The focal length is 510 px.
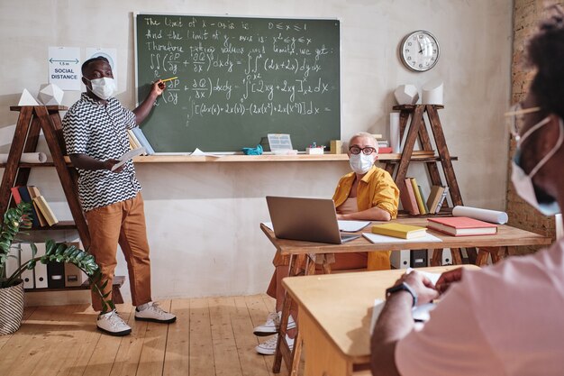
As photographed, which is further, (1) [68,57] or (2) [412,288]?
(1) [68,57]

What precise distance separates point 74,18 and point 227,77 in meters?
1.13

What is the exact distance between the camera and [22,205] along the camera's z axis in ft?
10.2

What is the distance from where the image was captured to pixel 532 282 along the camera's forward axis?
72 centimetres

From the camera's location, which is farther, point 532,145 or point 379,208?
point 379,208

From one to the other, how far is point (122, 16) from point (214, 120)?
3.16 ft

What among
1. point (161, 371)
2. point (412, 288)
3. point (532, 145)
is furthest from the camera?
point (161, 371)

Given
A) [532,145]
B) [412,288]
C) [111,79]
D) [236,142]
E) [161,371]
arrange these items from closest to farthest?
1. [532,145]
2. [412,288]
3. [161,371]
4. [111,79]
5. [236,142]

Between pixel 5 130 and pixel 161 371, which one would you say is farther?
pixel 5 130

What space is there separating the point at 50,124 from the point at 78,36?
2.21ft

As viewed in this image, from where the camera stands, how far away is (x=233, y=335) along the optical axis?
3090mm

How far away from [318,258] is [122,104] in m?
2.15

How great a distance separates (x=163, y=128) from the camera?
3711 millimetres

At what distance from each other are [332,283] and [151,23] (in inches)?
110

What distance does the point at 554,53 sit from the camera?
30.1 inches

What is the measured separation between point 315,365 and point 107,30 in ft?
9.96

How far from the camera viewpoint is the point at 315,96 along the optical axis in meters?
3.89

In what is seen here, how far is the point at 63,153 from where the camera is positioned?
138 inches

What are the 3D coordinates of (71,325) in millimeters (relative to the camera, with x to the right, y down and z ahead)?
(-1352, 880, 3295)

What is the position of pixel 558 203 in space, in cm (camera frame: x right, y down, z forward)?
(44, 2, 82)

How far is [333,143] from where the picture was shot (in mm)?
3818

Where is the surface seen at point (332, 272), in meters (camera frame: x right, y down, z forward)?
(0.26, 0.44, 2.66)

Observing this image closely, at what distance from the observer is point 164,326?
3.26 meters
